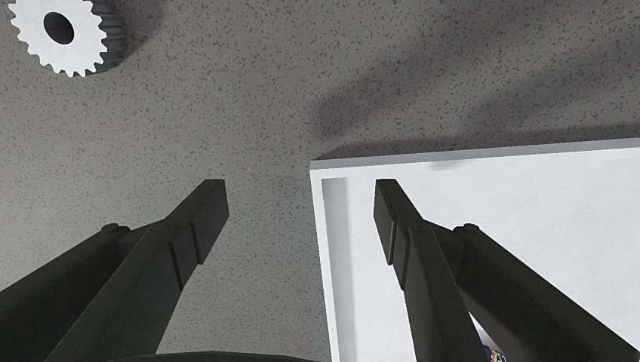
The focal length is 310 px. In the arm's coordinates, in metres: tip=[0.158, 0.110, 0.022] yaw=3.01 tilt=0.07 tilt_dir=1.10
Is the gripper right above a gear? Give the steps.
Gear: at (58, 34)
Where the gripper would land: (305, 169)
Offset right in the picture ≈ -0.103 m
Offset up in the picture ≈ 0.067 m
Picture right, in the arm's axes = (cos(yaw), sin(yaw)) = (cos(3.01), sin(3.01)) = (-0.991, 0.131)
Picture up, in the arm's axes = (-sin(yaw), cos(yaw)) = (-0.131, -0.991)
Move = offset right × picture right + offset up × picture up = -0.103 × (-0.991, 0.131) + 0.067 × (-0.131, -0.991) = (0.093, -0.080) m
Target = tip + move = (0.158, 0.110) + (0.093, -0.080) = (0.251, 0.030) m
Length of the move = √(0.093² + (-0.080)²) = 0.123 m
Lined up (within 0.02 m)? 0.123 ≥ 0.02, so no
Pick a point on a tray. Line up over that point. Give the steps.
Tray: at (510, 204)
Where the gripper would land: (305, 169)
Offset right in the picture ≈ 0.112 m
Offset up in the picture ≈ -0.017 m
Picture right, in the arm's axes = (cos(yaw), sin(yaw)) = (cos(3.01), sin(3.01)) = (-0.991, 0.131)
Picture up, in the arm's axes = (-sin(yaw), cos(yaw)) = (-0.131, -0.991)
Move = offset right × picture right + offset up × picture up = 0.112 × (-0.991, 0.131) + (-0.017) × (-0.131, -0.991) = (-0.109, 0.032) m
Target = tip + move = (0.158, 0.110) + (-0.109, 0.032) = (0.049, 0.142) m
Length of the move = √((-0.109)² + 0.032²) = 0.114 m
Lined up before the move (within 0.02 m)? 0.114 ≥ 0.02, so no
